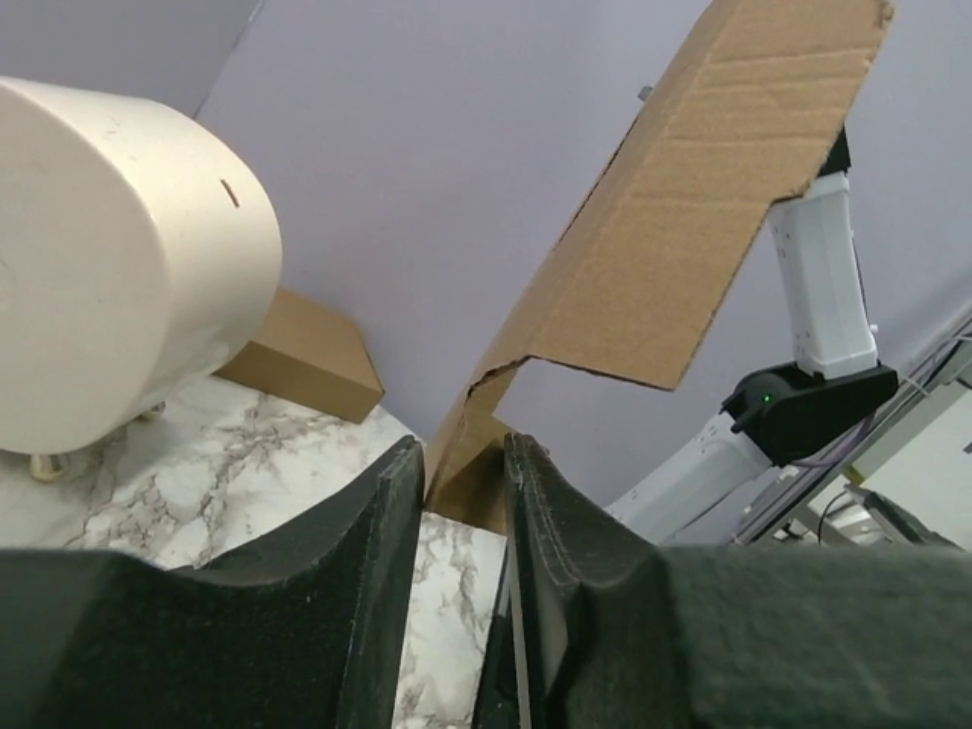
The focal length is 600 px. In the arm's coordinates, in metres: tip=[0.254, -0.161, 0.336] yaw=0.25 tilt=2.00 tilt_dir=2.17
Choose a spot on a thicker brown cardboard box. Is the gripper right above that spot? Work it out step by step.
Thicker brown cardboard box: pixel (649, 310)
Going straight down, the gripper lands at: (462, 446)
Offset right in the image: about 0.008 m
Offset up in the image: about -0.018 m (measured parallel to the ground, though from here the point appears above the landing spot)
Image right, in the arm's axes = (cos(yaw), sin(yaw)) = (cos(0.25), sin(0.25)) = (0.969, 0.247)
Image up, in the arm's axes = (-sin(yaw), cos(yaw)) = (-0.247, 0.969)
Move = offset right * image right + offset up * image up = 0.008 * (0.969, 0.247) + (-0.018) * (-0.247, 0.969) = (0.012, -0.015) m
Goal = tip + move = (0.254, -0.161) + (0.012, -0.015) = (0.266, -0.176) m
Distance to move = sqrt(0.012^2 + (-0.015)^2) = 0.019 m
Lined up (within 0.02 m)? 0.019 < 0.02, so yes
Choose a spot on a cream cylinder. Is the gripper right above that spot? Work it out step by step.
Cream cylinder: pixel (140, 231)
Going straight down, the gripper lands at: (462, 446)
Offset right in the image: about -0.179 m
Offset up in the image: about 0.225 m
Image right, in the arm's axes = (cos(yaw), sin(yaw)) = (cos(0.25), sin(0.25)) = (0.969, 0.247)
Image up, in the arm's axes = (-sin(yaw), cos(yaw)) = (-0.247, 0.969)
Move = offset right * image right + offset up * image up = -0.179 * (0.969, 0.247) + 0.225 * (-0.247, 0.969) = (-0.229, 0.174) m
Goal = tip + move = (0.254, -0.161) + (-0.229, 0.174) = (0.025, 0.013) m
Distance to move = sqrt((-0.229)^2 + 0.174^2) = 0.288 m
Lined up (within 0.02 m)? 0.288 >= 0.02, so no
